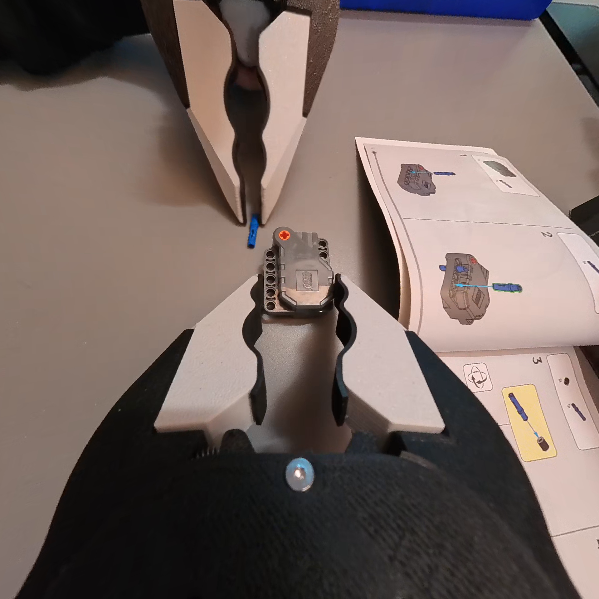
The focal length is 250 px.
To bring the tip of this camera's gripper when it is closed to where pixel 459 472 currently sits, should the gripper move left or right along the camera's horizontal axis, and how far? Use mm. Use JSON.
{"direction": "right", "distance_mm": 34}

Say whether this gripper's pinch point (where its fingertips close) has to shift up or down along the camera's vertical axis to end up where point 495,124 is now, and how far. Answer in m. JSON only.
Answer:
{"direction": "up", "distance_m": 0.148}

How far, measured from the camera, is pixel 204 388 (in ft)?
0.233

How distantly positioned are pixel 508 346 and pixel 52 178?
0.992 feet

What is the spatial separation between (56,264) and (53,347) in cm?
5.0

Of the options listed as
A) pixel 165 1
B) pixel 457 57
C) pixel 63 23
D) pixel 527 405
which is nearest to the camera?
pixel 165 1

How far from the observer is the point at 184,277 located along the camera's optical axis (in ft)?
0.510

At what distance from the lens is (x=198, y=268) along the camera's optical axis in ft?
0.520

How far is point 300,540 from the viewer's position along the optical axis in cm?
4.2

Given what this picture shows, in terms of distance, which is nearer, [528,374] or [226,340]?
[226,340]

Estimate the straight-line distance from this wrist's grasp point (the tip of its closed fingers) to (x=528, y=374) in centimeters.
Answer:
15.5

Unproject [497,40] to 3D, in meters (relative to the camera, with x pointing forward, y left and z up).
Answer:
(0.280, -0.220, 0.288)

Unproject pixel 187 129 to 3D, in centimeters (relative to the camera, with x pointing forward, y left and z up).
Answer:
(19.2, 8.6, 13.0)

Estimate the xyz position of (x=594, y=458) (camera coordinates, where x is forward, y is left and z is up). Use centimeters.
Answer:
(14.6, -17.1, -9.2)

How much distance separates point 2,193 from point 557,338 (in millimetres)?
344

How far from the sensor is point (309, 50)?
128 mm

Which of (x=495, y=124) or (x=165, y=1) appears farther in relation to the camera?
(x=495, y=124)

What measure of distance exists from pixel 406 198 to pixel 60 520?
7.84 inches

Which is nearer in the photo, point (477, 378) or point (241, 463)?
point (241, 463)

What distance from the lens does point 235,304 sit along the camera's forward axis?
0.345ft

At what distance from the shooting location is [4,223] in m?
0.153

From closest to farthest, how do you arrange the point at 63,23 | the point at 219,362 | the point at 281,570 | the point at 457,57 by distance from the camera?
the point at 281,570 → the point at 219,362 → the point at 63,23 → the point at 457,57

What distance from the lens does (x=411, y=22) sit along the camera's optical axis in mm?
271

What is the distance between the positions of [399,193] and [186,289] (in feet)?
0.503

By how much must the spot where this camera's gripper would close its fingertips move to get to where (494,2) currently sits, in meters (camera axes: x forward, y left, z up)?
(0.125, -0.216, 0.313)

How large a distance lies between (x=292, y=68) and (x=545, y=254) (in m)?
0.174

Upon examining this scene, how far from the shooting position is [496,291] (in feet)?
0.432
